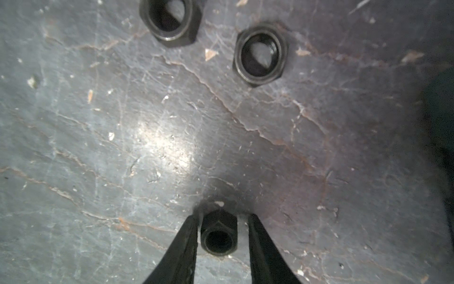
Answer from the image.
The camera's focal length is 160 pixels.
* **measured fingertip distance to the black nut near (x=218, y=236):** 0.005 meters
